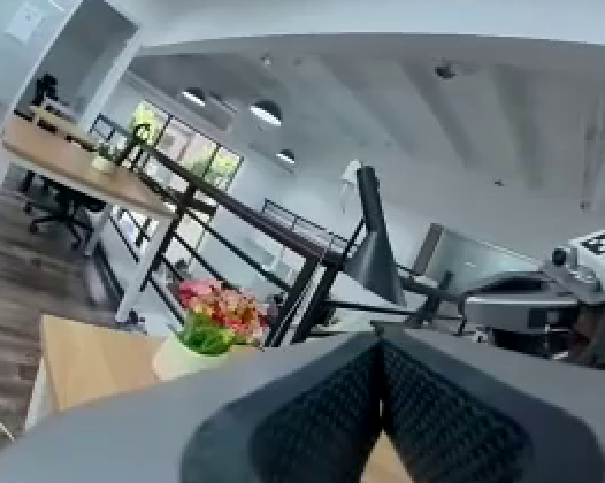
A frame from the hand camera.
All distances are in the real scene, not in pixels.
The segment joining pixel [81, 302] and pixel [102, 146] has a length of 3.1 ft.
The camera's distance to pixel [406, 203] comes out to 23.3 ft.
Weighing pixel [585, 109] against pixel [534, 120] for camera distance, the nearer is pixel [585, 109].
